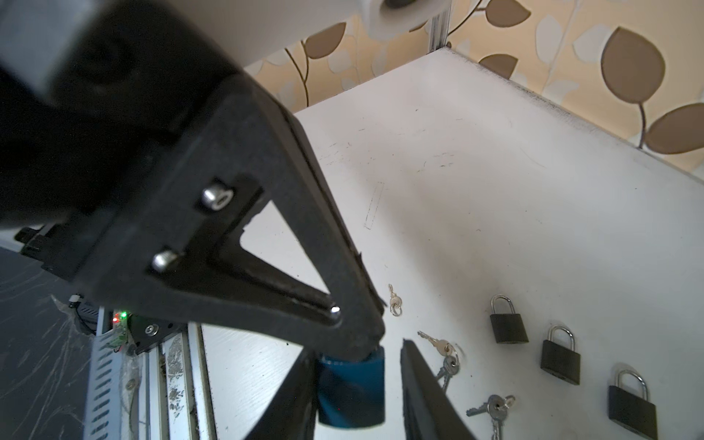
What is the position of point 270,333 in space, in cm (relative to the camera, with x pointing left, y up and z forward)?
(2.8, -3.4, 7.5)

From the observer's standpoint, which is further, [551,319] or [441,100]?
[441,100]

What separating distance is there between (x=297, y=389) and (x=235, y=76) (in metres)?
0.076

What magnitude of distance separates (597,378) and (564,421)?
57 millimetres

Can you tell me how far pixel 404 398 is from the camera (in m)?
0.086

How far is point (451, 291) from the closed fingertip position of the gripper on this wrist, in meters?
0.254

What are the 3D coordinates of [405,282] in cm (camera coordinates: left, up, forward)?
(-6.0, -8.6, 32.8)

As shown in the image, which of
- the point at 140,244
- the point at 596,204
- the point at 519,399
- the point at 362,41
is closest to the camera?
the point at 140,244

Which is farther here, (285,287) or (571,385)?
(571,385)

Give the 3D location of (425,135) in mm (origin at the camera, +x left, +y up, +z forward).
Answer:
(-126, 144, 483)

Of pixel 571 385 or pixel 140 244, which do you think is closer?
pixel 140 244

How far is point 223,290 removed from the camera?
73mm

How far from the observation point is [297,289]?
8.9 centimetres

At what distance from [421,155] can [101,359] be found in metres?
0.532

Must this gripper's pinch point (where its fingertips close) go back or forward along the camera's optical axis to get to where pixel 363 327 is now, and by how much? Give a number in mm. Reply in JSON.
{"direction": "back", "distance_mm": 17}

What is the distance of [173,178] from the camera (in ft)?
0.184

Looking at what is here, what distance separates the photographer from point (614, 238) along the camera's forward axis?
33.1 centimetres

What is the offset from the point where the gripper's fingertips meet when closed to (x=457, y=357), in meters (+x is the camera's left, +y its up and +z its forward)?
(-0.106, -0.095, 0.173)

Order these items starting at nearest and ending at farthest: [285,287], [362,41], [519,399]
1. [285,287]
2. [519,399]
3. [362,41]

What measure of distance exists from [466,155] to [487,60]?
0.333 m

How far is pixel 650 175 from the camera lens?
0.379 m

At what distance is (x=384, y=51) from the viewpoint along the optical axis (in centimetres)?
65.9

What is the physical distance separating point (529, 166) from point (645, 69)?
0.706 feet

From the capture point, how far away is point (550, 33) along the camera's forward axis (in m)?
0.472

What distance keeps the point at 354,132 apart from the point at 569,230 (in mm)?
389

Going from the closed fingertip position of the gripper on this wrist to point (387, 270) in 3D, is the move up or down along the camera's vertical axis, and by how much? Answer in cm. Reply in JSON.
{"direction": "down", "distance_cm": 2.3}

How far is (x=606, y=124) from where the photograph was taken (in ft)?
1.501
